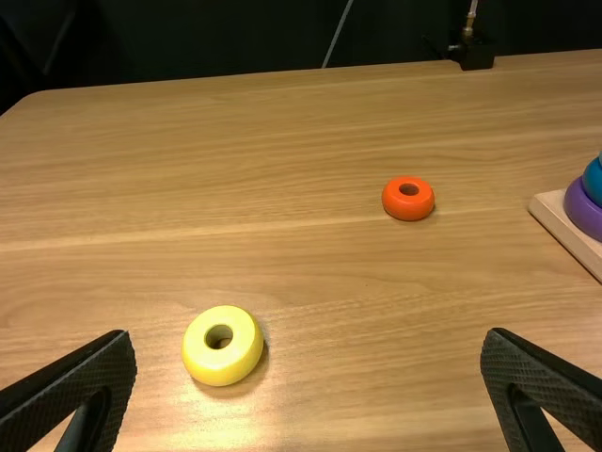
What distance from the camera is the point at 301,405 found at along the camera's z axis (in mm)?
204

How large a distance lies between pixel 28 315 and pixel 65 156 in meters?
0.230

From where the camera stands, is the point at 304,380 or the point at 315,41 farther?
the point at 315,41

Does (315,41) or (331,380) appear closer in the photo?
(331,380)

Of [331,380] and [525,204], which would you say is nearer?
[331,380]

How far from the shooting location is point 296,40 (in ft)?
2.024

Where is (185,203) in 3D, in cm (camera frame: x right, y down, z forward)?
(-11.0, -1.9, 34.3)

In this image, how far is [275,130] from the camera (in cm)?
43.6

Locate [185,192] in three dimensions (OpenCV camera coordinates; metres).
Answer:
(-0.114, -0.031, 0.355)

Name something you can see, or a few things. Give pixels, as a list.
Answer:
- yellow ring [223, 346]

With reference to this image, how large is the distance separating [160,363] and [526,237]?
0.281 metres

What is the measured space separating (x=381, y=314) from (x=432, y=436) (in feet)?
0.249

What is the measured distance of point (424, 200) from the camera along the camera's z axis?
29.8 cm

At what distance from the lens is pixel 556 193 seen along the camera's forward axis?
0.961 ft

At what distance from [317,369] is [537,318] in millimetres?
145

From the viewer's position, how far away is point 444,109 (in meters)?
0.451

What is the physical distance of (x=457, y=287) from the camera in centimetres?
25.6

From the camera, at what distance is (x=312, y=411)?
0.659 feet
